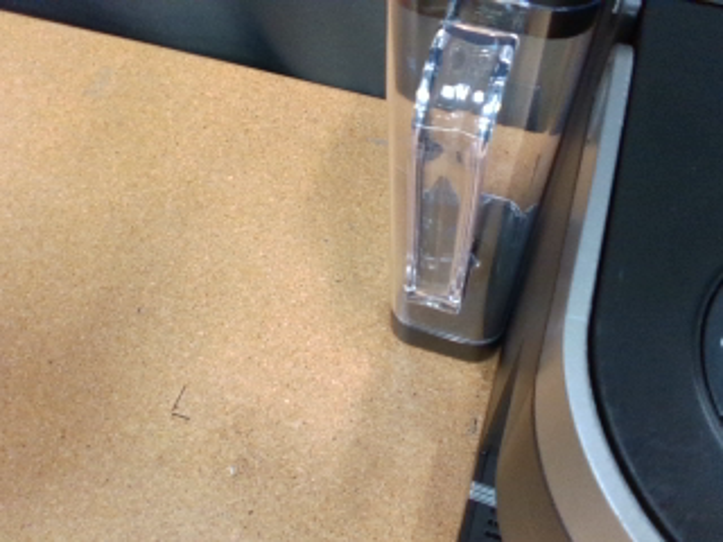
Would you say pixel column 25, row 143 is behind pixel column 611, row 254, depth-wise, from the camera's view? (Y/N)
Y
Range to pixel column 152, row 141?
about 22.5 inches
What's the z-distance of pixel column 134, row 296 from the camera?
about 19.6 inches
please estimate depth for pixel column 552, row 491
about 6.3 inches
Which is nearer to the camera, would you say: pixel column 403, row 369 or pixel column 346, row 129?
pixel column 403, row 369
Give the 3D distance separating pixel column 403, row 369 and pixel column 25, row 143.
about 14.4 inches
